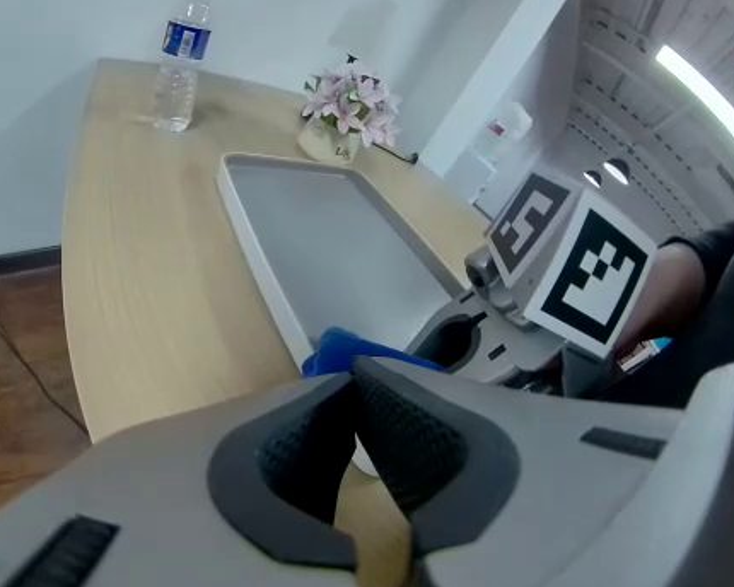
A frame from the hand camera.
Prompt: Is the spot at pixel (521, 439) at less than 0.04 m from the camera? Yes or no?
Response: no

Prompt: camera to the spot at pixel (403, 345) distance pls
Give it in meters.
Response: The camera is 0.266 m from the spot at pixel (403, 345).

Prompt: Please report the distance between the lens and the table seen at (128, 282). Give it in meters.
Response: It's 0.159 m away.

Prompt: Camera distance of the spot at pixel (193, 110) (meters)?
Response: I'd say 0.343 m.

